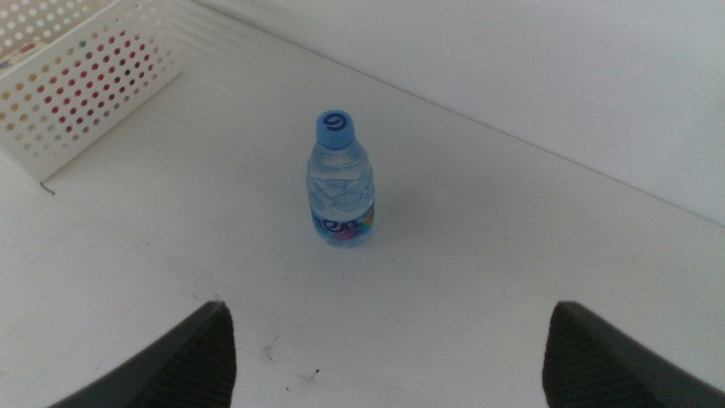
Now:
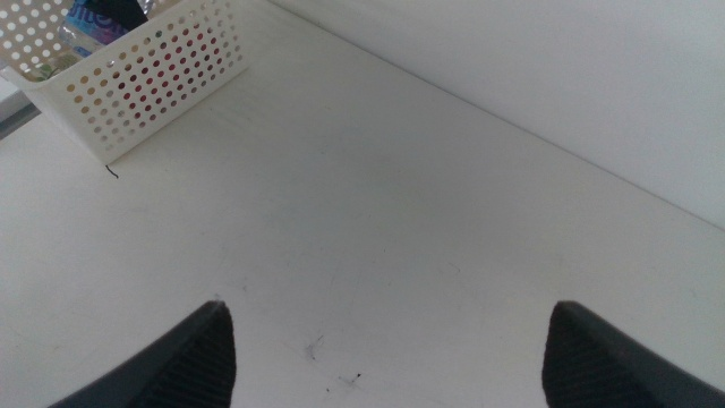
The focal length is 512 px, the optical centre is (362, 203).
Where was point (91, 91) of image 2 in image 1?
[14, 107]
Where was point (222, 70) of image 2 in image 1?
[155, 77]
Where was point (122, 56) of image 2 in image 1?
[45, 68]
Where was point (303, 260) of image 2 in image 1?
[253, 262]
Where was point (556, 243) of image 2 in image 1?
[500, 222]
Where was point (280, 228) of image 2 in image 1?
[227, 232]
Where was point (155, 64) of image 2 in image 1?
[82, 74]
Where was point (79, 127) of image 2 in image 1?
[6, 145]
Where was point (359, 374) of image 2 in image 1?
[318, 370]
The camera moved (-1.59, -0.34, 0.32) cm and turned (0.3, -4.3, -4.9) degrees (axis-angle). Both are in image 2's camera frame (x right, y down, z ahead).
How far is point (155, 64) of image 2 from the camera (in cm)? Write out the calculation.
Match in image 1: (82, 74)
Lens distortion: small
Corrected for the turn = (82, 74) rotated by (-0.3, 4.3, 4.9) degrees = (142, 60)
Shift in x = 142 - 155 = -13 px
Pixels from centre = 142 - 362 = -220 px
Depth = (focal length * move right - pixels from centre * move ahead) / shift = (512 * (-1.59) - (-220) * 0.32) / (-13) = (-814.08 - (-70.4)) / (-13) = -743.68 / (-13) = 57.2 cm
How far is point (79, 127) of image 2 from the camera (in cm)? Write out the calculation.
Match in image 1: (6, 145)
Lens distortion: small
Corrected for the turn = (6, 145) rotated by (-0.3, 4.3, 4.9) degrees = (66, 123)
Shift in x = 66 - 79 = -13 px
Pixels from centre = 66 - 362 = -296 px
Depth = (focal length * move right - pixels from centre * move ahead) / shift = (512 * (-1.59) - (-296) * 0.32) / (-13) = (-814.08 - (-94.72)) / (-13) = -719.36 / (-13) = 55.3 cm
